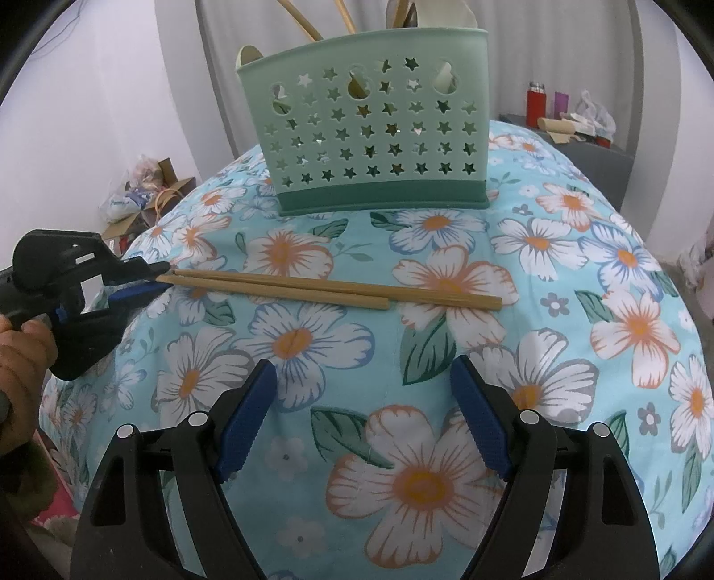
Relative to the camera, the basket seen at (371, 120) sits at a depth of 167 mm.
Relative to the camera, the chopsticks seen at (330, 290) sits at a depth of 149 mm.
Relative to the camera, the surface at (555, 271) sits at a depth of 136 mm.
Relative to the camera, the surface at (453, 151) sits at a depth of 175 mm.
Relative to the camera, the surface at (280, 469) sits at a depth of 88 mm.
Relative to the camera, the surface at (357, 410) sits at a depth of 104 mm.
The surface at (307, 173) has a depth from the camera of 206 mm.
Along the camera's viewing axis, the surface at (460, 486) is 77 mm out.
